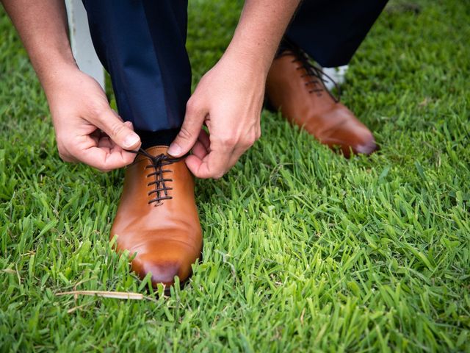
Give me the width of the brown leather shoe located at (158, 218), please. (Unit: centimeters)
Around 9.6 centimeters.
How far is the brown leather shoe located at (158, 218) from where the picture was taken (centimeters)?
Around 85.1 centimeters.
